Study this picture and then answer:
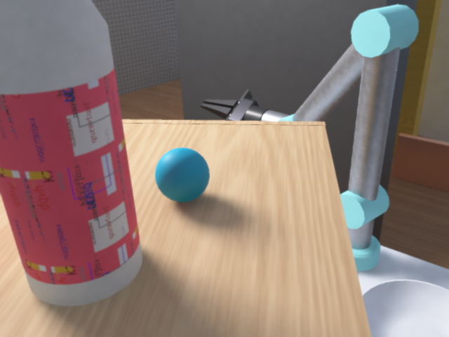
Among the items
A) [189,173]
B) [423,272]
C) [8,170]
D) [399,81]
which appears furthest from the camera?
[399,81]

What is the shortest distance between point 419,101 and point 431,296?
6.317 ft

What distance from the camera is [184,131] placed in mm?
449

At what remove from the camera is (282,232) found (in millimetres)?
292

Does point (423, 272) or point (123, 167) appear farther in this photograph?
point (423, 272)

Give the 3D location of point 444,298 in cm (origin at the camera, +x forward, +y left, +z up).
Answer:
(63.6, -31.4, -18.6)

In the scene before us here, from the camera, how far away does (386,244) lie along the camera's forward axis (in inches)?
70.86

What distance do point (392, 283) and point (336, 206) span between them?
1.325 feet

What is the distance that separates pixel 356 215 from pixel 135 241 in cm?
50.3

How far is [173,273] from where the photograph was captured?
0.852ft

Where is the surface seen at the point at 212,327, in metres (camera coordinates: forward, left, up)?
(0.223, 0.006, -0.080)

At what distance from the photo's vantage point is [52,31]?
0.592 ft

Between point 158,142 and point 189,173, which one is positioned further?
point 158,142

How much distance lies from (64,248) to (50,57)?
0.309ft

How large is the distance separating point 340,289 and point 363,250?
0.51 m

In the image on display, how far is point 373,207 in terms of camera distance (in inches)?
27.00

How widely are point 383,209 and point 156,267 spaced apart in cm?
52.8

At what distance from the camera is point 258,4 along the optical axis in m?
1.40

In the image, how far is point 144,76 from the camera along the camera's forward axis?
375.9cm

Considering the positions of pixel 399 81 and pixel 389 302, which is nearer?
pixel 389 302

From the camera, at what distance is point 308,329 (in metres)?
0.22

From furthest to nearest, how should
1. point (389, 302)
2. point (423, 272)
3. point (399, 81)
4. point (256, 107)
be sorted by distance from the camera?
point (399, 81), point (256, 107), point (423, 272), point (389, 302)

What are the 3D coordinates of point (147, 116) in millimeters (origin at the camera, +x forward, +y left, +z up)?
(3199, 552, 376)
